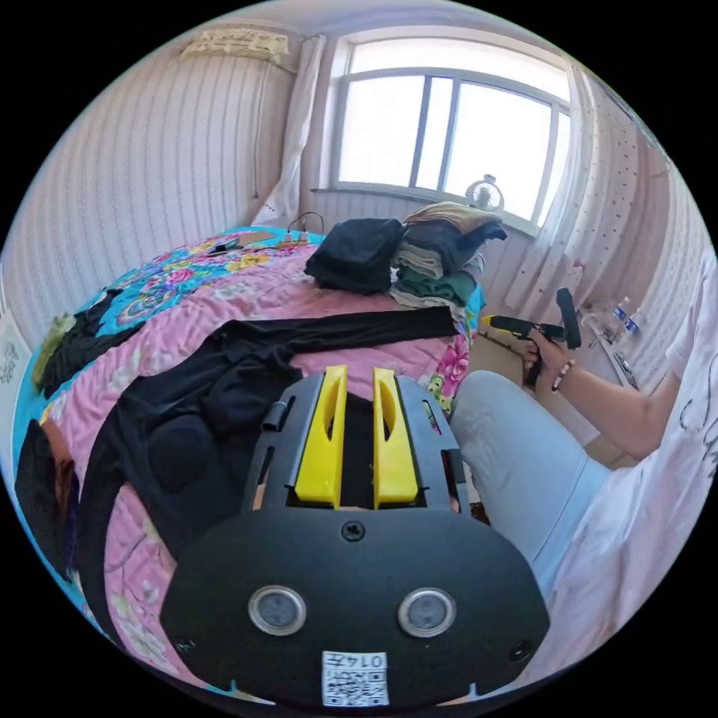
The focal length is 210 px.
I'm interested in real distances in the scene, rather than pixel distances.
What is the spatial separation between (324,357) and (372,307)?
29.0cm

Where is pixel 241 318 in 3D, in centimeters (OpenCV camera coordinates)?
(-38.1, -15.0, 59.8)

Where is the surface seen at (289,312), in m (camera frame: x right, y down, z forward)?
(-0.227, -0.172, 0.639)

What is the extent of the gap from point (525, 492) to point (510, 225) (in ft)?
6.114

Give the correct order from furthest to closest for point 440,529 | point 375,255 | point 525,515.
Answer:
point 375,255 > point 525,515 > point 440,529

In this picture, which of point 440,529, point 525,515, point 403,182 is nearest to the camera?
point 440,529

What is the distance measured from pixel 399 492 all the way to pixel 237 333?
0.601m

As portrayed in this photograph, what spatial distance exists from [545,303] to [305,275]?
1785mm

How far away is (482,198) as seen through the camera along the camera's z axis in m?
1.148

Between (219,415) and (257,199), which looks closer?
(219,415)

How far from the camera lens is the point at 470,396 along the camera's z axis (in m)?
0.456

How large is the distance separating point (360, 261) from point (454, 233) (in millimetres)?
314

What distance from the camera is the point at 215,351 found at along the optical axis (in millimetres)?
486

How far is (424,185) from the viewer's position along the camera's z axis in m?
1.471

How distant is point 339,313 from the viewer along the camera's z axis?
2.125 ft

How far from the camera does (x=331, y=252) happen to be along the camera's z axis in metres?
0.671

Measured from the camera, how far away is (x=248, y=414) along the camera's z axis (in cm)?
34.1

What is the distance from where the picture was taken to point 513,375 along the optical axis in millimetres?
1537

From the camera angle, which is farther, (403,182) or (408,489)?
(403,182)

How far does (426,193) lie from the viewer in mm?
1449

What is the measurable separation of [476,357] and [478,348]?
0.142 meters

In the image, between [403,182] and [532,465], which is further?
[403,182]

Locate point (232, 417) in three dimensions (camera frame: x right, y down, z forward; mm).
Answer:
(-228, 92, 329)
